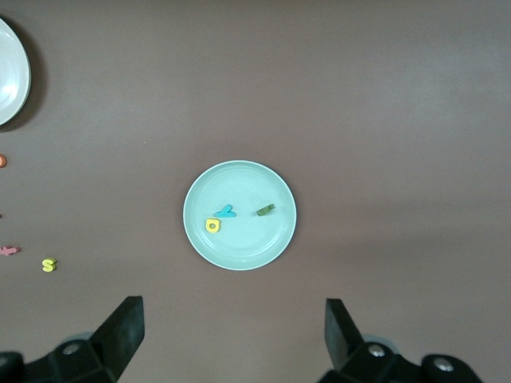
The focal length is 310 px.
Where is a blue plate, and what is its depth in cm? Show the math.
Position in the image: (249, 239)
Edges: (184, 215), (295, 215)
Size in the image = 295 − 184 = 111 px
True size ≈ 19.8 cm
Depth = focal length × true size / size in the image = 310 × 19.8 / 111 = 55.3 cm
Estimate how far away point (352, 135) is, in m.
0.545
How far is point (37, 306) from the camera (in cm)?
59.7
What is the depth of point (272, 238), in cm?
56.7
